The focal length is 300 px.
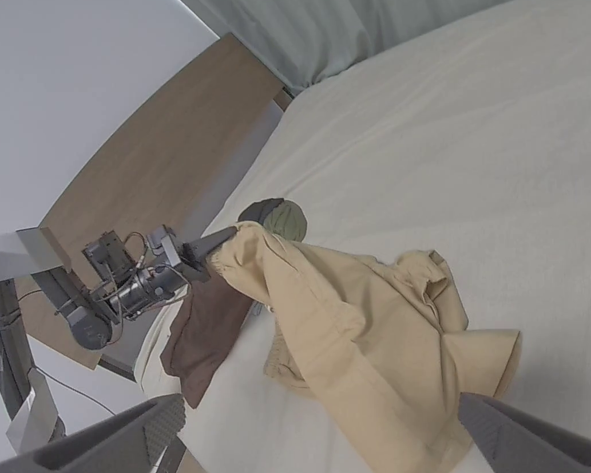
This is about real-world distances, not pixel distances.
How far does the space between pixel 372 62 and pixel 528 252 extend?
1.085 metres

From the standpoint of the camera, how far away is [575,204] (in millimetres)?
263

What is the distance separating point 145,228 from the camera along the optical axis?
3.227 ft

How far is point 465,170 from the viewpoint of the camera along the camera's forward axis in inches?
16.68

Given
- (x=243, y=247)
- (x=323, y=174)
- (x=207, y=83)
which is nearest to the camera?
(x=243, y=247)

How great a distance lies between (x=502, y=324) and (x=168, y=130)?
47.08 inches

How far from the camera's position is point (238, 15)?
3.959ft

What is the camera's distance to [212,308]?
2.073ft

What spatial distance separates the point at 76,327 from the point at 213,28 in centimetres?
147.8

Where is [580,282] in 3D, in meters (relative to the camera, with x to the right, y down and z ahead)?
(0.290, 0.045, 0.221)

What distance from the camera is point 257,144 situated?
1374mm

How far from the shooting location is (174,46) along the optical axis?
1191 mm

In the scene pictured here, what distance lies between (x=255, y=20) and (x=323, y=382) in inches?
59.00

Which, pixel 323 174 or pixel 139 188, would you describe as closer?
pixel 323 174

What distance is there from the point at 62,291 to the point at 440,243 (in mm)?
524

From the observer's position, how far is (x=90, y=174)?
899 mm

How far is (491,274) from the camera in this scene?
30.3 centimetres

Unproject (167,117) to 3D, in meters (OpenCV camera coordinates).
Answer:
(-0.504, -0.465, 1.084)

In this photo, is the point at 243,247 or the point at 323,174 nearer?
the point at 243,247

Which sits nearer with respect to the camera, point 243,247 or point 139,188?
point 243,247

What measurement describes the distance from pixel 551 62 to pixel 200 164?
1.148 m

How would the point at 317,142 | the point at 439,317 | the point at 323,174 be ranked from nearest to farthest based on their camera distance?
1. the point at 439,317
2. the point at 323,174
3. the point at 317,142

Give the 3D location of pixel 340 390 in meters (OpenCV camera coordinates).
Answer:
(0.040, 0.140, 0.247)
